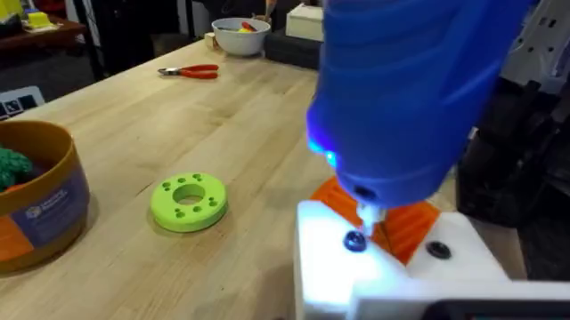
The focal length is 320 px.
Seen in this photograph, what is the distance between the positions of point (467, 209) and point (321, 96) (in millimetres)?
390

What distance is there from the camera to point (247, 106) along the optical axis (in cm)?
62.8

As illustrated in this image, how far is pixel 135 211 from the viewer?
38.7 cm

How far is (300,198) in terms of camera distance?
1.385 feet

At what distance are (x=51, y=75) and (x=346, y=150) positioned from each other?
3.628 meters

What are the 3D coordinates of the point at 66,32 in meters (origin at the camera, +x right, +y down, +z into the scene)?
(-0.898, -0.545, 1.347)

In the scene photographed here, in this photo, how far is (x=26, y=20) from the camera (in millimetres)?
1336

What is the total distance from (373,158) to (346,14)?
44mm

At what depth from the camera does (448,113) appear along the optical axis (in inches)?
3.62

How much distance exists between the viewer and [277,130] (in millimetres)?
562

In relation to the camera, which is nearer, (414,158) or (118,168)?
(414,158)

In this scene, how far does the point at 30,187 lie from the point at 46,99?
2.865 m

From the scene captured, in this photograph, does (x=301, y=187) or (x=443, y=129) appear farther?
(x=301, y=187)

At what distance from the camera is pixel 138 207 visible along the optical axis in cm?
39.2

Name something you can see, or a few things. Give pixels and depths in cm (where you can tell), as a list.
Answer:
- green ring (189, 202)
- screw (355, 240)
- orange-brown bucket (36, 196): 27.8 cm
- white holder (329, 268)

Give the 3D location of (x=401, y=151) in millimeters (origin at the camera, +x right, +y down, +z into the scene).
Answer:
(37, -4, 101)

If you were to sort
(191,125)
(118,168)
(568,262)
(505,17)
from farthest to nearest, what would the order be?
(568,262)
(191,125)
(118,168)
(505,17)

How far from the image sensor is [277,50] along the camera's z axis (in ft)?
2.718
